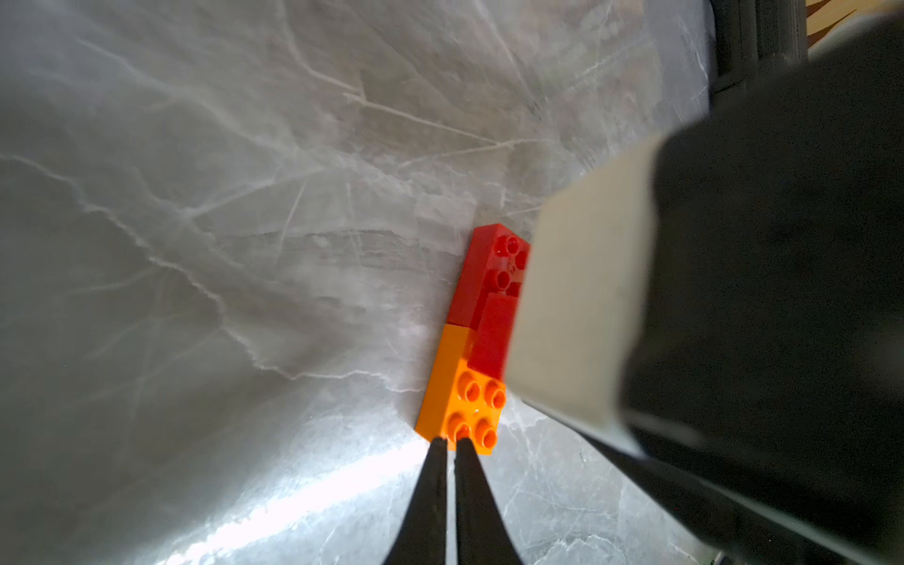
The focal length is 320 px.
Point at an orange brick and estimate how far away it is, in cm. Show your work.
Position in the image: (463, 405)
Opposite edges: (429, 380), (504, 401)
Apparent size = √((504 − 429)² + (401 − 380)²) = 78 px
Actual size ≈ 3.6 cm
Distance from the camera = focal length × actual size / apparent size = 320 × 3.6 / 78 = 14.8 cm
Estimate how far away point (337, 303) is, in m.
0.13
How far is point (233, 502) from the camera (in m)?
0.10
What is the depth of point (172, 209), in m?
0.10
